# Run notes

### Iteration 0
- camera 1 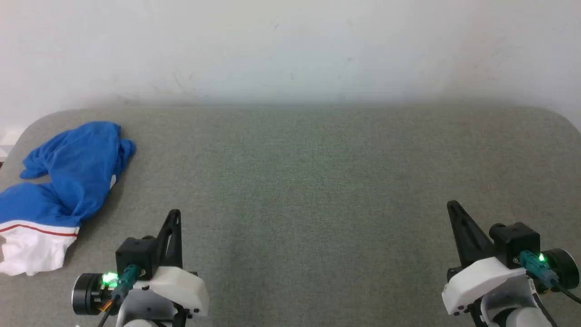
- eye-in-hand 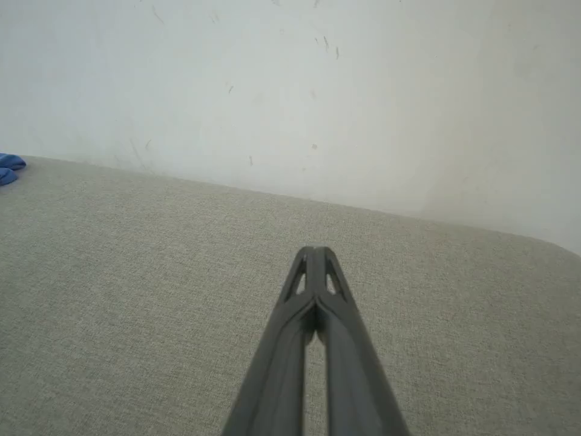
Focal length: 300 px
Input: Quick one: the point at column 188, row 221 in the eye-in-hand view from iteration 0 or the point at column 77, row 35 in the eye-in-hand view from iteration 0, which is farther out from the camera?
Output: The point at column 77, row 35 in the eye-in-hand view from iteration 0

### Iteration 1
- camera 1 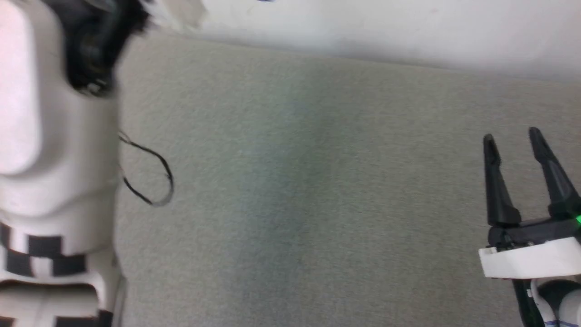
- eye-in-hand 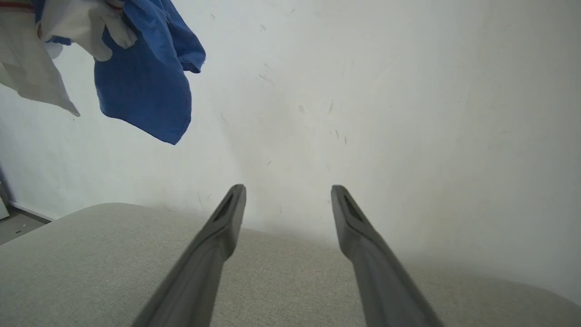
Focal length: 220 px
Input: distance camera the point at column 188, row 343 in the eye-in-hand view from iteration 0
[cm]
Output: Around 24.2 cm
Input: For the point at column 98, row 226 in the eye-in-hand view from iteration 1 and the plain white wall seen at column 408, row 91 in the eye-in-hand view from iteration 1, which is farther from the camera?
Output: The point at column 98, row 226 in the eye-in-hand view from iteration 1
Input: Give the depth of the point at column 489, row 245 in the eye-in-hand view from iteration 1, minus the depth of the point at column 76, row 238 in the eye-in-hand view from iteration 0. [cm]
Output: 7.8 cm
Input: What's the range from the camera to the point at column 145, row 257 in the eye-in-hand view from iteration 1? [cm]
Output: Around 38.2 cm
